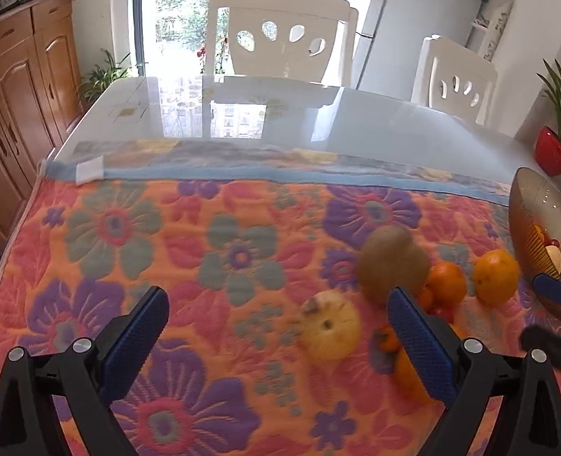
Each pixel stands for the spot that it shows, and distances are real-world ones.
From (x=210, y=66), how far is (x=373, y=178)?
47.4 cm

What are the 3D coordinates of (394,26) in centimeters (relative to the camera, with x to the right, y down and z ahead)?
(45.9, -79.0, 79.5)

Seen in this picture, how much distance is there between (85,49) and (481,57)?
202.0 cm

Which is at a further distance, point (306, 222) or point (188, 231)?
point (306, 222)

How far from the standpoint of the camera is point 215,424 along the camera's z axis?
137mm

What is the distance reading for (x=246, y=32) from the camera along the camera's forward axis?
0.508 metres

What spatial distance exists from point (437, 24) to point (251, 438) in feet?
4.353

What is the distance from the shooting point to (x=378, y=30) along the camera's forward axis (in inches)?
32.31

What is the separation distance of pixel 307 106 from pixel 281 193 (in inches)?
8.63

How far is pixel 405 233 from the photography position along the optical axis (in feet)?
0.632

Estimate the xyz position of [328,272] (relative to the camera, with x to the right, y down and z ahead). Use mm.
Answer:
(39, 37, 220)

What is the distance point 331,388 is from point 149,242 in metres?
0.178

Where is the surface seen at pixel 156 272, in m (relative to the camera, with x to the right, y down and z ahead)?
(-0.094, 0.035, 0.193)

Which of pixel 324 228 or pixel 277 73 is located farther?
pixel 277 73

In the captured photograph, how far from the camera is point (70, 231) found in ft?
0.628

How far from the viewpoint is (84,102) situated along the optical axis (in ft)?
4.151

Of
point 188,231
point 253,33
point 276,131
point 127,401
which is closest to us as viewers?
point 127,401

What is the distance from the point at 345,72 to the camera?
0.605 metres

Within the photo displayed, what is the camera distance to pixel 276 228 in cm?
23.6

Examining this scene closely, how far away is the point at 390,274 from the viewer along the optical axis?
18.4cm

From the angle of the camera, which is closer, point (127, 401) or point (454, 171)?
point (127, 401)

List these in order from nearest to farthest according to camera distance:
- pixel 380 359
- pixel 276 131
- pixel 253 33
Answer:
pixel 380 359 → pixel 276 131 → pixel 253 33

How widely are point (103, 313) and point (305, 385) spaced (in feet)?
0.499
